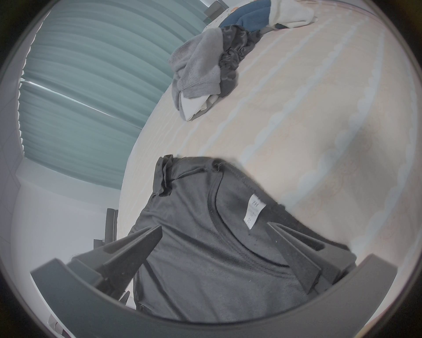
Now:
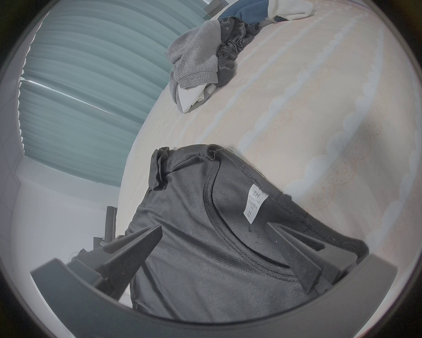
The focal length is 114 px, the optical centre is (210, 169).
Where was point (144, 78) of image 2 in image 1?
[144, 80]
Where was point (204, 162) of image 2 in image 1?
[208, 172]
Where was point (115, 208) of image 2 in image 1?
[116, 211]
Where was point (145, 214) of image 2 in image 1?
[149, 219]
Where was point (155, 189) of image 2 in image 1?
[160, 195]
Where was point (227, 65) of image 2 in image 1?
[229, 76]
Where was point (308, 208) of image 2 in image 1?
[300, 216]
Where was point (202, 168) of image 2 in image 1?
[206, 178]
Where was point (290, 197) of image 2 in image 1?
[284, 206]
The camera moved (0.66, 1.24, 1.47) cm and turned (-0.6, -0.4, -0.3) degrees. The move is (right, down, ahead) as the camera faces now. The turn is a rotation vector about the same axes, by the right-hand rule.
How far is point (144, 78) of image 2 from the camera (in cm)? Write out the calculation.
Same point in image 1: (144, 80)
Lens distortion: too large to triangulate
Estimated depth: about 95.4 cm
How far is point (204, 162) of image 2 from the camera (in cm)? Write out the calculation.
Same point in image 1: (208, 172)
Lens distortion: small
Without the rotation = (208, 172) rotated by (0.6, 0.4, 0.3) degrees = (209, 171)
Parallax in y = 171 - 162 = 9 px, too small to triangulate
Estimated depth: about 16.7 cm
